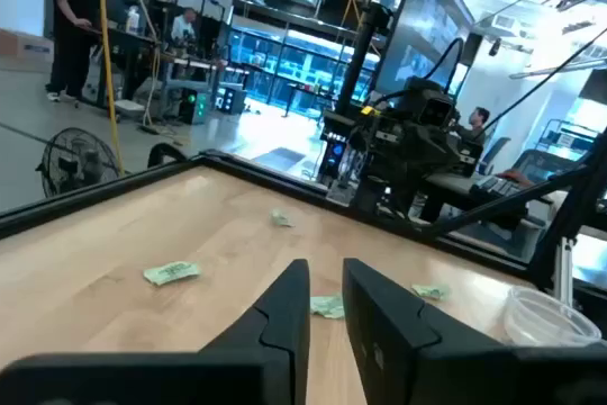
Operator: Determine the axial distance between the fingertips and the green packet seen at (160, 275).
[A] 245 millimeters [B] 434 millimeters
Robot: A
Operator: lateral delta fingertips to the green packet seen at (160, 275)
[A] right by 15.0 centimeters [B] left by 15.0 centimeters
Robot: B
